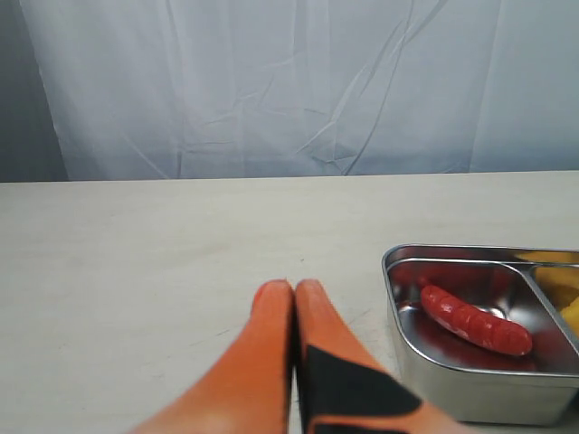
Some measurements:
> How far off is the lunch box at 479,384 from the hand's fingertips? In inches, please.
9.3
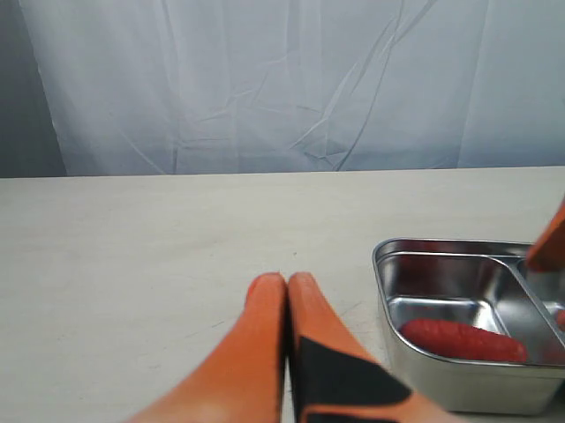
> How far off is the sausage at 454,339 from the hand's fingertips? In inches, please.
10.8
